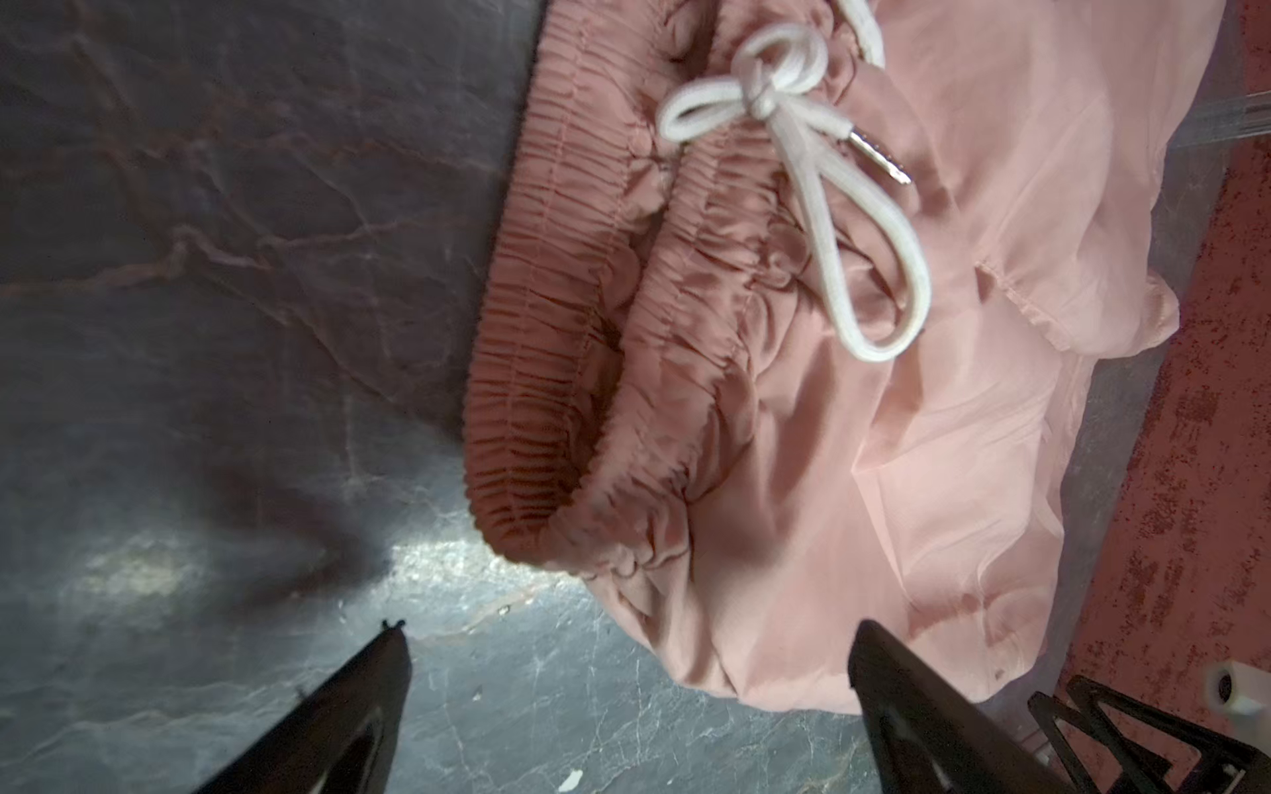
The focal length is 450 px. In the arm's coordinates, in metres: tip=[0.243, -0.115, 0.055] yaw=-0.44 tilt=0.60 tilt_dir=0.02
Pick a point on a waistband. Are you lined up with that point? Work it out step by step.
Waistband: at (543, 384)
Spot straight below the gripper: (540, 544)
Error right in the image ≈ 0.001 m
Error up in the image ≈ 0.047 m
Image right, in the arm's axes = (cos(yaw), sin(yaw)) = (cos(-0.44), sin(-0.44)) = (0.905, -0.426)
Image up, in the arm's axes = (-sin(yaw), cos(yaw)) = (0.426, 0.905)
Move = error right × image right + error up × image up = 0.001 × (0.905, -0.426) + 0.047 × (0.426, 0.905) = (0.021, 0.042) m
Goal = tip + move = (0.243, -0.115) + (0.021, 0.042) = (0.264, -0.073) m
Distance to move = √(0.021² + 0.042²) = 0.047 m
Lined up (within 0.02 m)? 0.047 ≥ 0.02, so no
